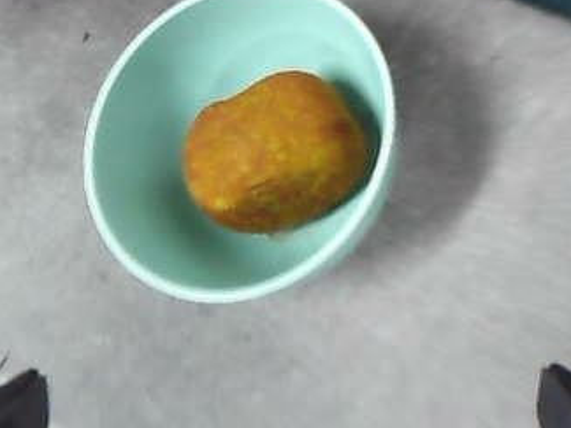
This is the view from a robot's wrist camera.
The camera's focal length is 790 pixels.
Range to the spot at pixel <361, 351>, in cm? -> 29.9 cm.
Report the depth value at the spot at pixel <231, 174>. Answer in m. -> 0.288 m.
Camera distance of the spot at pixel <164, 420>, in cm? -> 32.1 cm.
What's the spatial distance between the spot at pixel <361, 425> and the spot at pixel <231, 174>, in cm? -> 10.4 cm.
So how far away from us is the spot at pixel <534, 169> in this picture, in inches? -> 11.5 in.
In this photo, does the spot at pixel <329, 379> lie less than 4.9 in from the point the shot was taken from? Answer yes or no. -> No.
